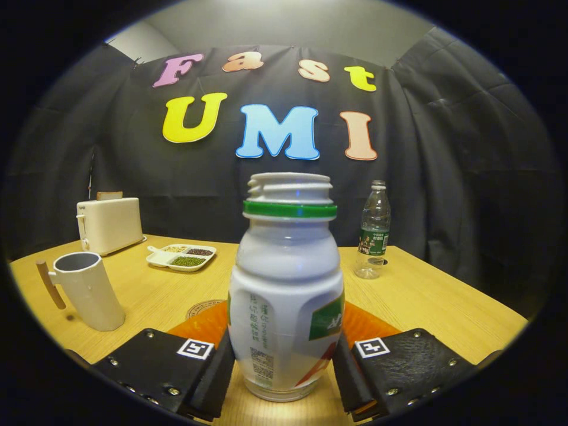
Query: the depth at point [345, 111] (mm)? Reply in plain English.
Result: The depth is 718 mm.
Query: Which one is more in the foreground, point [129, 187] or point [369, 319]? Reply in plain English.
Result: Point [369, 319], I think.
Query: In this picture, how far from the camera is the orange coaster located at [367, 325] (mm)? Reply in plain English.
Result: Maybe 84 mm.
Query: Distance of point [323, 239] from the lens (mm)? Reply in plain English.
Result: Roughly 78 mm.
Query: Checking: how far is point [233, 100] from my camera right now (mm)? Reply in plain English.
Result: 677 mm or so.
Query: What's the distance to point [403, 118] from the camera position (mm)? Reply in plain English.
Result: 728 mm, roughly.
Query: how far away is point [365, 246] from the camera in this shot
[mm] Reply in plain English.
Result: Point [365, 246] sits about 365 mm away.
